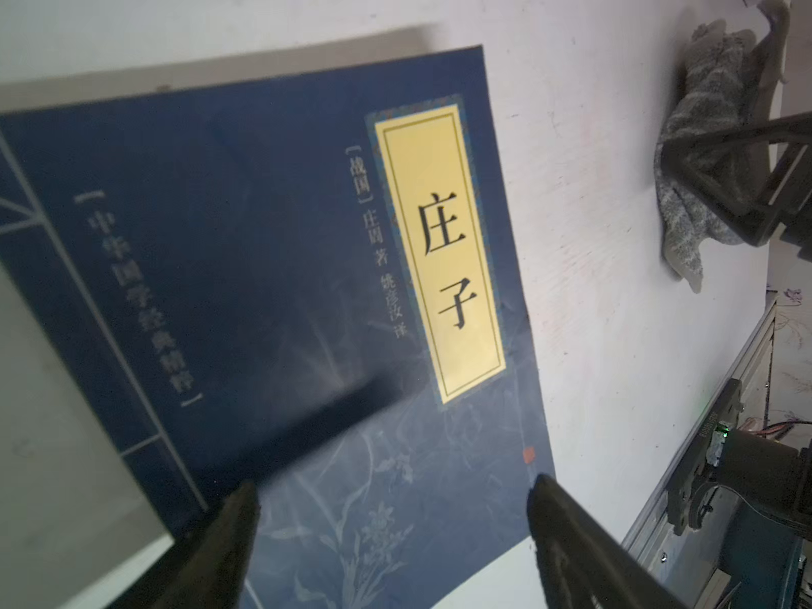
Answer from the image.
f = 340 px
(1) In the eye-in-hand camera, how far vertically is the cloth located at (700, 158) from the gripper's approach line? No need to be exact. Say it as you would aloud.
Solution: Seven centimetres up
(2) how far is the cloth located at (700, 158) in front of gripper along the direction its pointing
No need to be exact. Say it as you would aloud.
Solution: Seventeen centimetres
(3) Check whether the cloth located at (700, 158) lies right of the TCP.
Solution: Yes
